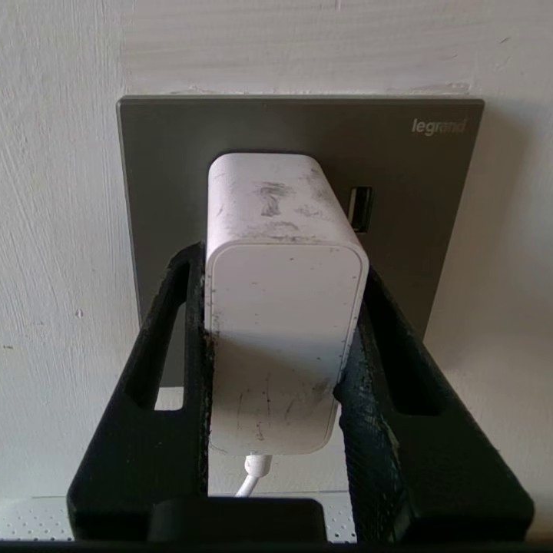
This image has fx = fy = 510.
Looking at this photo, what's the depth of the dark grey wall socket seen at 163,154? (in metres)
0.124 m
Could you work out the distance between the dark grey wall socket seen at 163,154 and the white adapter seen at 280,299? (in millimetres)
52 mm
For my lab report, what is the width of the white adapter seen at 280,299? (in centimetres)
2.9 cm
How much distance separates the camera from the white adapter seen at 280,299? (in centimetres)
9.5 cm
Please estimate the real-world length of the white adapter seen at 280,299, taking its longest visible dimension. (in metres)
0.071 m
